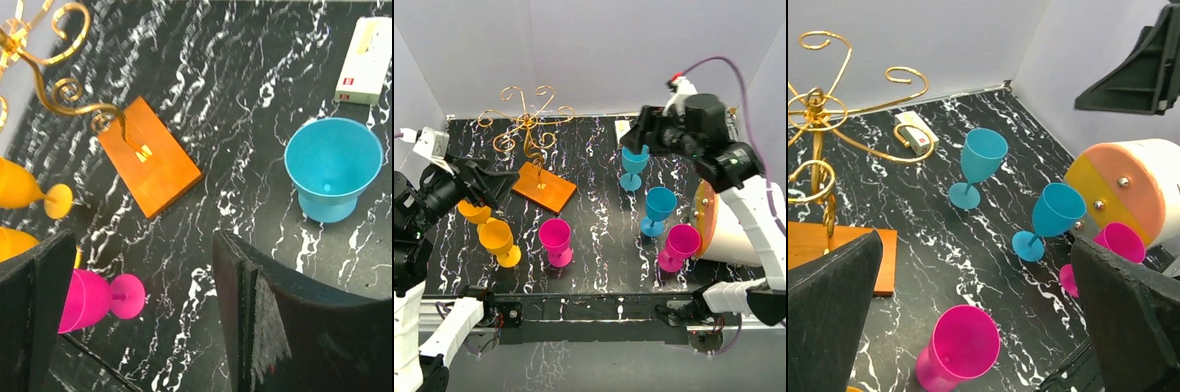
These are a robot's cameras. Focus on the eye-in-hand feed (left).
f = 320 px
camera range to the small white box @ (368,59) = 17.2 inches
